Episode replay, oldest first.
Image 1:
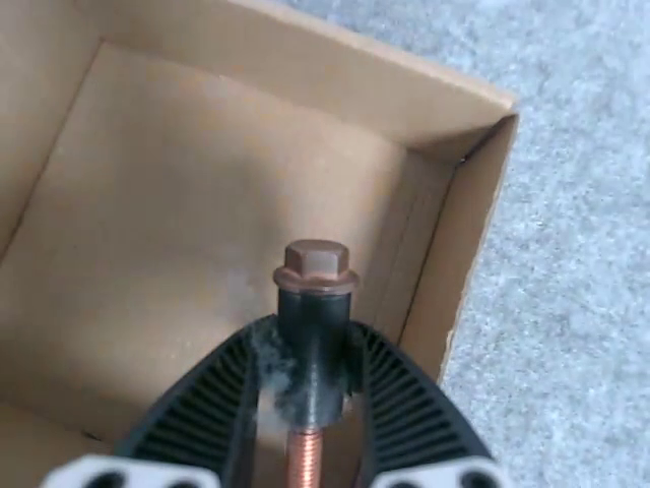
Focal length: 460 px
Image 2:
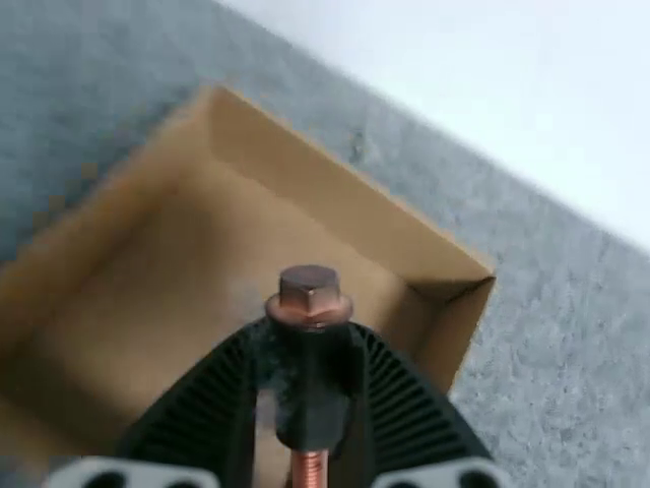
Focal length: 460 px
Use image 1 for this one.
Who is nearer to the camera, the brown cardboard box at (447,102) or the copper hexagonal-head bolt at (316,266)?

The copper hexagonal-head bolt.

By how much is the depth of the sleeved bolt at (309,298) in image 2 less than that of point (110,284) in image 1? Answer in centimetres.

7.1 cm.

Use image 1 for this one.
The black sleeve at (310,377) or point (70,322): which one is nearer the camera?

The black sleeve at (310,377).

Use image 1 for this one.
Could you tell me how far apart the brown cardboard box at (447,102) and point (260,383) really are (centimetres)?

10.4 cm.

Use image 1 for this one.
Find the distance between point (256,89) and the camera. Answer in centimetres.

18.5 cm.

